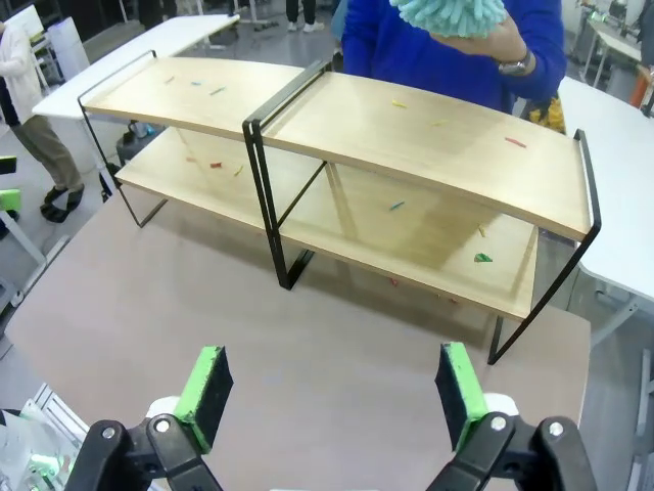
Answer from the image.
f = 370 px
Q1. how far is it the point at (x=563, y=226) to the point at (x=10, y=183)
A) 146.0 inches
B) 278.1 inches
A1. A

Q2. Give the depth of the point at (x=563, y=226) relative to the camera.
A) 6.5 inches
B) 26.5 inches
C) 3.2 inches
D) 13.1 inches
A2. D

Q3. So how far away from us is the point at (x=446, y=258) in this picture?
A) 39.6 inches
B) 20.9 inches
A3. B

